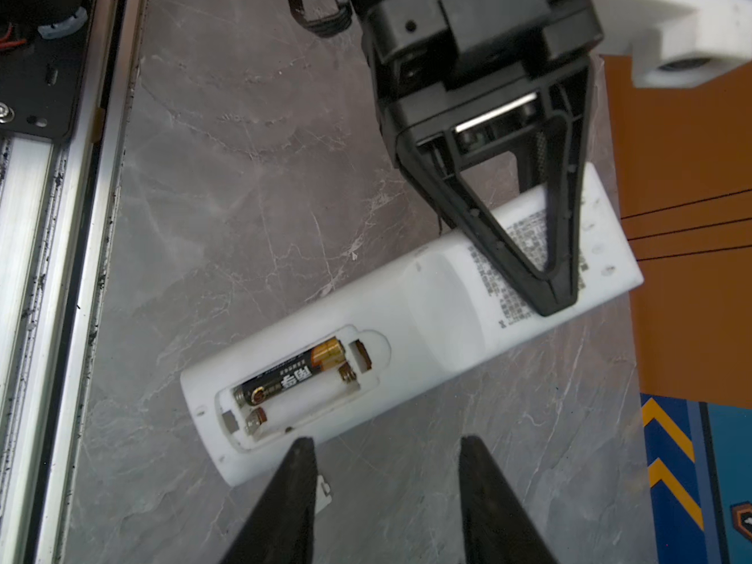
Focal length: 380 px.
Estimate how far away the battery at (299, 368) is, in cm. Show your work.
Physical size: about 4.7 cm
Edge pixels: (236, 400), (343, 347)
Size in the image = sqrt((343 - 236)^2 + (400 - 347)^2) = 119 px
Distance = focal length * physical size / size in the image = 380 * 4.7 / 119 = 15.0 cm
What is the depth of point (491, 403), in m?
0.444
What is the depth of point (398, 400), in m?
0.147
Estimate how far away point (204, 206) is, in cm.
32.0
